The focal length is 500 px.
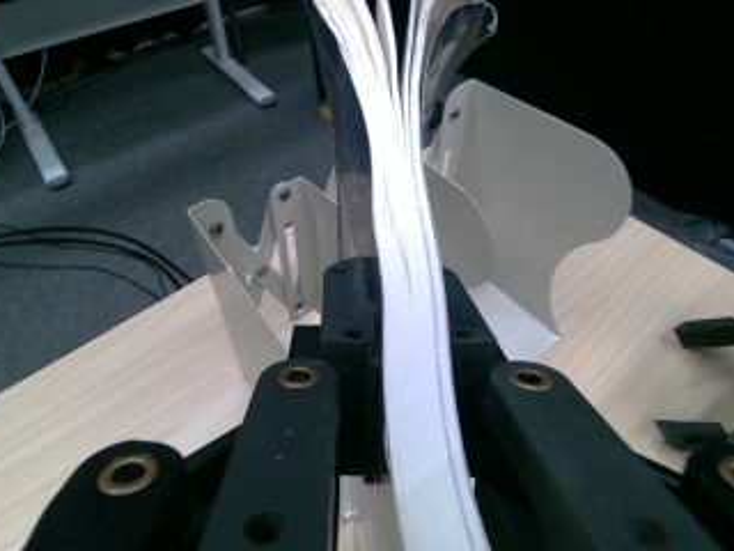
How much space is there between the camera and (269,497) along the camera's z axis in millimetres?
51

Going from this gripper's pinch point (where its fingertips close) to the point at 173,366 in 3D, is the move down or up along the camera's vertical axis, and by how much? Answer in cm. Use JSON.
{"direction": "down", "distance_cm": 6.6}

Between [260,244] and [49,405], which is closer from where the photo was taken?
[260,244]

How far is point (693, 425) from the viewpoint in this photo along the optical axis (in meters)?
0.336

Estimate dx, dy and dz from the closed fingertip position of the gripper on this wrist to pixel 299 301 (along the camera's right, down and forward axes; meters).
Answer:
(-0.057, 0.013, 0.273)

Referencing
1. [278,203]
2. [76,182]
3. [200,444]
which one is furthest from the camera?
[76,182]

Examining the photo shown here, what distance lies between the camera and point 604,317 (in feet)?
1.408

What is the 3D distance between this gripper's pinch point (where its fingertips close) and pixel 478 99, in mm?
290

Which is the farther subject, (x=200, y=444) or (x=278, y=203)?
(x=200, y=444)

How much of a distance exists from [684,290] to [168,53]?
2.224 m

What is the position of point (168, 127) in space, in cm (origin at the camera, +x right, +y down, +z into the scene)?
(-70.6, -52.6, 173.4)

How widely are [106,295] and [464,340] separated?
1346 mm

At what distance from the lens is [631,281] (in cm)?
45.6

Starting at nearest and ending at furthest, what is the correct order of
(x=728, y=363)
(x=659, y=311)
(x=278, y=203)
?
(x=278, y=203) → (x=728, y=363) → (x=659, y=311)

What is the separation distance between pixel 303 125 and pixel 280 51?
1.904ft

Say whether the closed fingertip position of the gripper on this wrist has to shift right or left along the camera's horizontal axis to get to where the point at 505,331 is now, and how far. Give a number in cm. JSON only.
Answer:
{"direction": "right", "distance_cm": 11.0}

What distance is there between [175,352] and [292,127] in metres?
1.454

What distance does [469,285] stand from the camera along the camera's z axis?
1.146 feet

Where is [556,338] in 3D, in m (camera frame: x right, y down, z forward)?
(0.154, 0.051, 0.413)

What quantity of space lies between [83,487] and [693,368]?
0.453m

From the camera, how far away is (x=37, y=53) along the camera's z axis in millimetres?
1802

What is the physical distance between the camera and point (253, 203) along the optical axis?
4.842 feet

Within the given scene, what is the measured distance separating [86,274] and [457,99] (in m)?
1.237

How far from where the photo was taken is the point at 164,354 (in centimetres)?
40.1

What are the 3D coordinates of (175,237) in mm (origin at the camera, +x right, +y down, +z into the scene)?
(-539, -107, 1377)

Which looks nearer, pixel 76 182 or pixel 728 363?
pixel 728 363

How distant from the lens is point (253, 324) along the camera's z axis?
0.876 ft
